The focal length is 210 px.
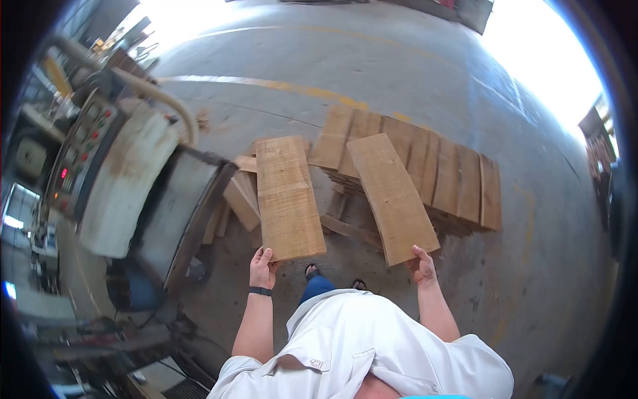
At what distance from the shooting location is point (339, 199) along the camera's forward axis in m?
1.506

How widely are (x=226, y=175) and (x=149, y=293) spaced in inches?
52.58

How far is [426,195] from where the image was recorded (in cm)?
104.3

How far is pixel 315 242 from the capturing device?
1.966 feet

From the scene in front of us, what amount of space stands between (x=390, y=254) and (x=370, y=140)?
46.8 cm

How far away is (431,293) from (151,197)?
1.285 metres

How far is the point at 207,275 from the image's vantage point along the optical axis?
1.505m

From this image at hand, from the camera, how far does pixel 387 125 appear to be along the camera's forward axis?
3.938 ft

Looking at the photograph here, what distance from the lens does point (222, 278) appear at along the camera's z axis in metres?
1.468

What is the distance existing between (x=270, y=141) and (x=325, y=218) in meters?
0.762

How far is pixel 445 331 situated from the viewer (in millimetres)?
395

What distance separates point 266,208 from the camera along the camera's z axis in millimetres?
654

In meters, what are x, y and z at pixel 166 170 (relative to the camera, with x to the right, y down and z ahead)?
(-0.758, -0.204, 0.851)

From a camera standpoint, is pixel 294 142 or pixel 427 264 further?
pixel 294 142

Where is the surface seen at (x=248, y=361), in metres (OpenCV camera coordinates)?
(-0.116, 0.273, 0.282)

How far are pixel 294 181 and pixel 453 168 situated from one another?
1.042 m

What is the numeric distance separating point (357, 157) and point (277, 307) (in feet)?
4.251

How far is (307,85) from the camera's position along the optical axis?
1972 millimetres

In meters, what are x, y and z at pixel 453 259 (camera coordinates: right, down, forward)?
(1.193, 0.417, 1.411)
